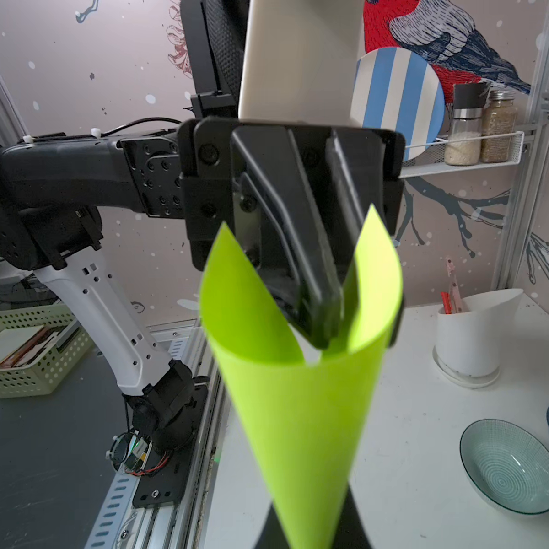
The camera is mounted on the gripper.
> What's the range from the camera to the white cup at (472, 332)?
20 in
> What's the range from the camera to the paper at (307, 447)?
2 in
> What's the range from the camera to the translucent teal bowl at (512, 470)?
16 in
